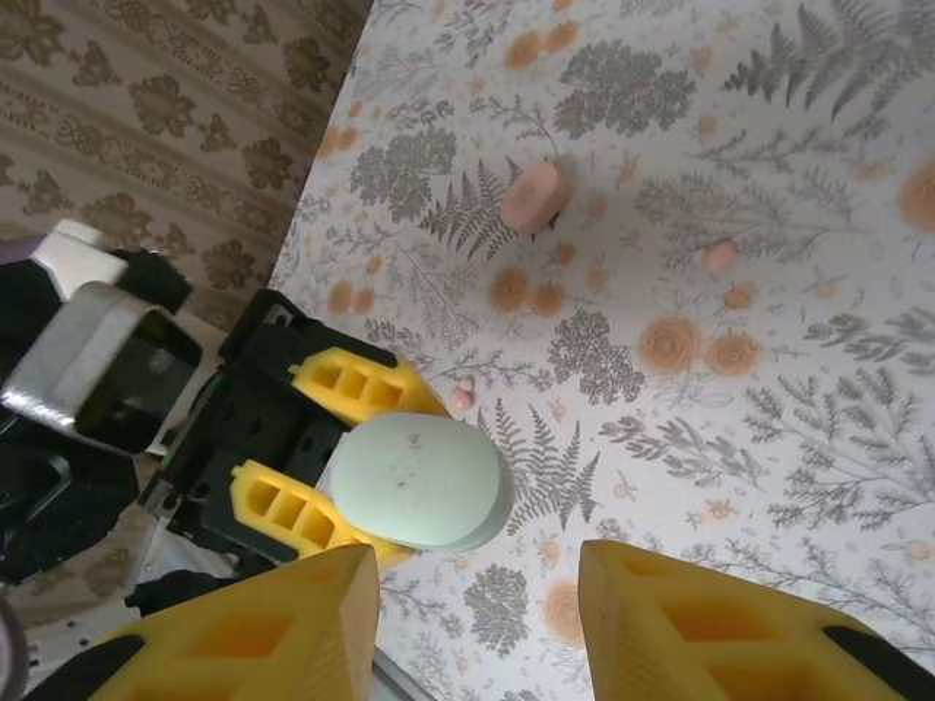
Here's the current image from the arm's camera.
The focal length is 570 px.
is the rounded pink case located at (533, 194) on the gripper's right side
yes
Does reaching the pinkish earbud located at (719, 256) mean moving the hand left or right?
right
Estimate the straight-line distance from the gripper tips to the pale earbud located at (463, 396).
38.1cm
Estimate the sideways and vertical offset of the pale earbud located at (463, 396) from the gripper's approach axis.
left: 0.5cm and down: 16.3cm
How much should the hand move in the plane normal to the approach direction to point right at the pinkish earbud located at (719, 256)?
right: 16.2cm and down: 2.9cm
